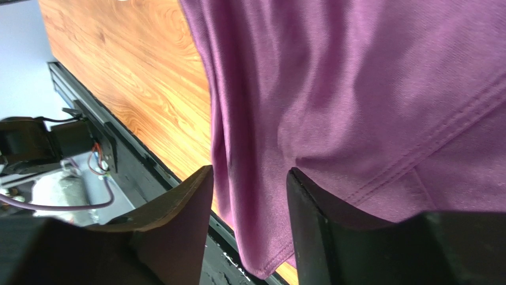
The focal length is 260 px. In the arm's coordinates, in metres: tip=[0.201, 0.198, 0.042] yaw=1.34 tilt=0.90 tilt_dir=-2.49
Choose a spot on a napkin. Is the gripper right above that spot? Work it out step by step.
Napkin: at (356, 89)
Where the gripper would land: (276, 157)
Gap right in the picture ~ 0.046 m
Gap up in the picture ~ 0.050 m
Picture right, in the arm's axes = (cos(yaw), sin(yaw)) = (cos(1.34), sin(1.34)) = (0.229, 0.973)
Picture up, in the arm's axes = (-sin(yaw), cos(yaw)) = (-0.973, 0.229)
Move = gap right * picture right + gap up * picture up = 0.046 * (0.229, 0.973) + 0.050 * (-0.973, 0.229) = (-0.038, 0.056) m
Target = tip + move = (0.201, 0.198) + (-0.038, 0.056) = (0.163, 0.254) m
Distance to move = sqrt((-0.038)**2 + 0.056**2) = 0.068 m
Lined up (within 0.02 m)? 0.068 >= 0.02, so no
